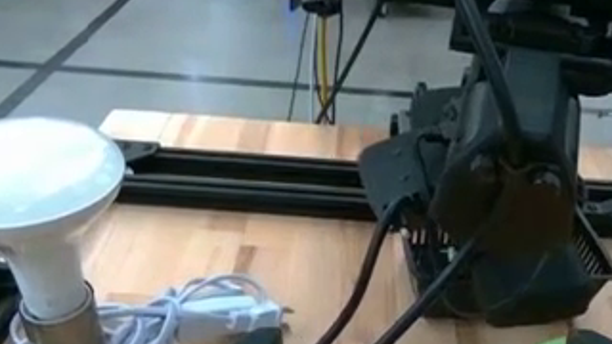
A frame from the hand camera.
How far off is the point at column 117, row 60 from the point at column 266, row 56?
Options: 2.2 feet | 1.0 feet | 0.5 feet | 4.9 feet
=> 2.2 feet
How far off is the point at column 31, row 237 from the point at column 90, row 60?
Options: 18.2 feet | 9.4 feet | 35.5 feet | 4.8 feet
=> 9.4 feet
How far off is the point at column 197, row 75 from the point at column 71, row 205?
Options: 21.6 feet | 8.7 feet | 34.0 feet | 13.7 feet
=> 8.7 feet
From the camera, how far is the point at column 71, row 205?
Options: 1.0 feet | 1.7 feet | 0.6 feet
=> 1.0 feet
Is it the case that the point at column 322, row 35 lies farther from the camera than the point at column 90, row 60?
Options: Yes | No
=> No
